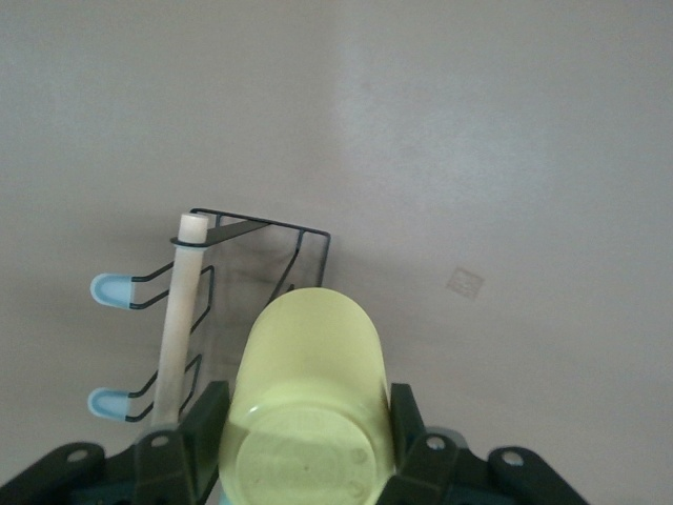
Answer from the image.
Prompt: Okay, pixel x=4, y=190 versus the yellow cup at pixel x=307, y=406: which one's closer to the camera?
Response: The yellow cup at pixel x=307, y=406

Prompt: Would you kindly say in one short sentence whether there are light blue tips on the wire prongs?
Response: Yes, the wire prongs have light blue tips.

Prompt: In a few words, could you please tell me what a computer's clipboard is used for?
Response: Temporarily holding copied or cut data

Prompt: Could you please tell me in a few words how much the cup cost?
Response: Can't tell from the photo

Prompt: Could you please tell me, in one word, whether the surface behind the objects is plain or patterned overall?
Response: Plain

Prompt: Need to know if pixel x=370, y=335 is further from the camera than pixel x=497, y=471. Answer yes or no.
Response: Yes

